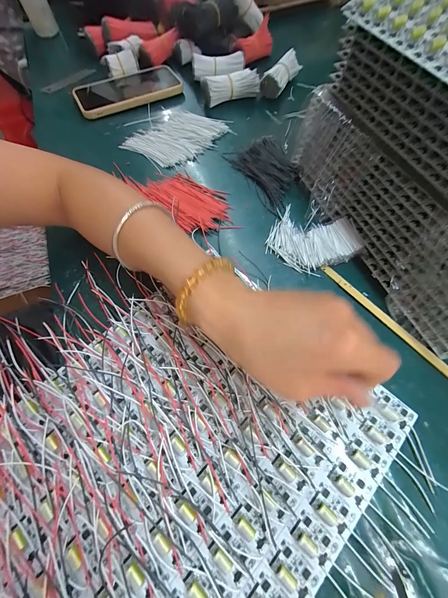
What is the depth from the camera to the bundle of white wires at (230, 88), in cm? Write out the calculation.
Opposite edges: (203, 94), (260, 80)
True span across the view ≈ 9.2 cm
Apparent span = √((260 - 203)² + (94 - 80)²) = 59 px
Focal length ≈ 250 px
Distance = focal length × true span / apparent span = 250 × 9.2 / 59 = 39.0 cm
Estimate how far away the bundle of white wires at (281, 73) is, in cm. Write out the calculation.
Opposite edges: (296, 54), (261, 95)
True span across the view ≈ 9.0 cm
Apparent span = √((296 - 261)² + (95 - 54)²) = 54 px
Distance = focal length × true span / apparent span = 250 × 9.0 / 54 = 41.7 cm
